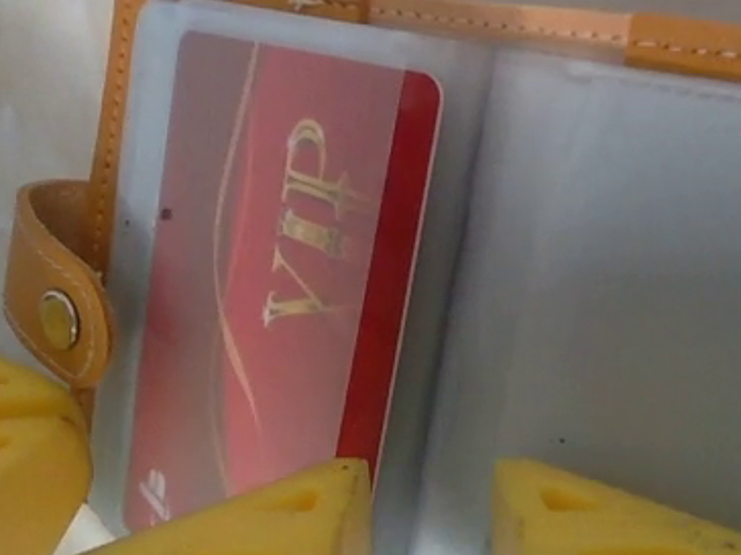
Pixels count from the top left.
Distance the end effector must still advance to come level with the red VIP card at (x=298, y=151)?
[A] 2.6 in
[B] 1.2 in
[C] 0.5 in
[B]

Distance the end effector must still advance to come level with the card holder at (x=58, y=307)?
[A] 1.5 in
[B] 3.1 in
[A]

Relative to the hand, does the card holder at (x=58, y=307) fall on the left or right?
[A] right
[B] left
[B]

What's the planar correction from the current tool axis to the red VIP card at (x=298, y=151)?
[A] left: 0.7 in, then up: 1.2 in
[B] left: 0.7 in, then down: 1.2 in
[A]

